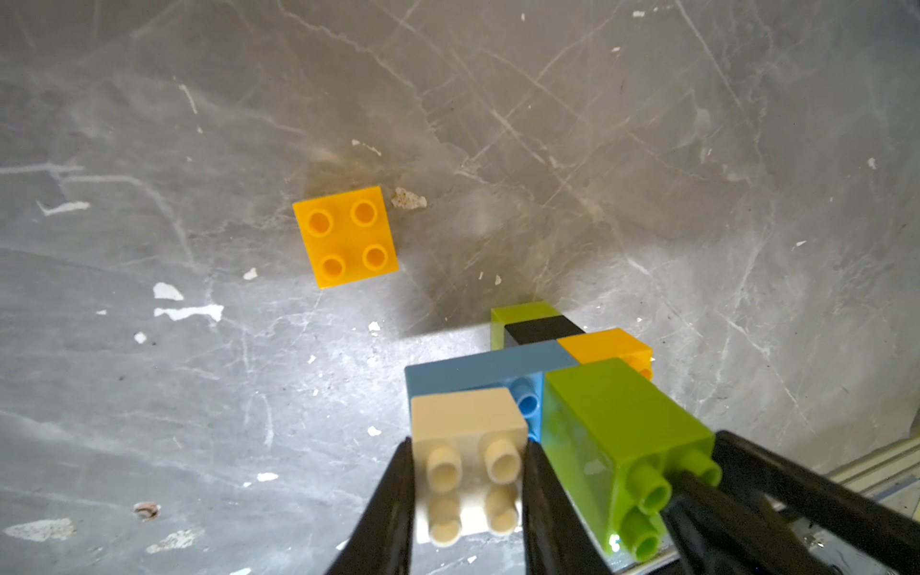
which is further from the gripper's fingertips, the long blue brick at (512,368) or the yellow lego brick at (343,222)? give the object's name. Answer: yellow lego brick
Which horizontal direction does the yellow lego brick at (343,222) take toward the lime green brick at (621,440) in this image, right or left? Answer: right
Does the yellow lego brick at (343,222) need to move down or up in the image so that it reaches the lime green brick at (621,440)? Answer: down
